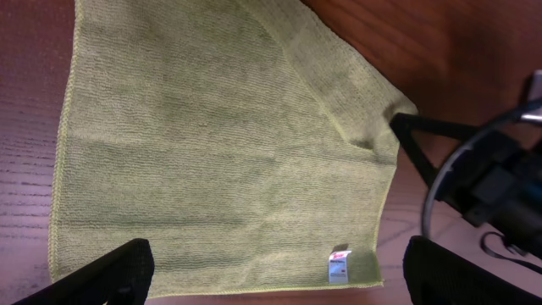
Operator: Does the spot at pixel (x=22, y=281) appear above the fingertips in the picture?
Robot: No.
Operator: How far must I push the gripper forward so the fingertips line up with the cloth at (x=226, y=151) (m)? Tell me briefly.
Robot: Roughly 0.134 m ahead of the tips.
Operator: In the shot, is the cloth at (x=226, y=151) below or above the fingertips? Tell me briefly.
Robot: In the shot, the cloth at (x=226, y=151) is above the fingertips.
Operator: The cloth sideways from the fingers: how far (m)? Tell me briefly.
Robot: Maybe 0.038 m left.
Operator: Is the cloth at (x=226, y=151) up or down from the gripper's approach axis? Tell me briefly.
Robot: The gripper should go down.
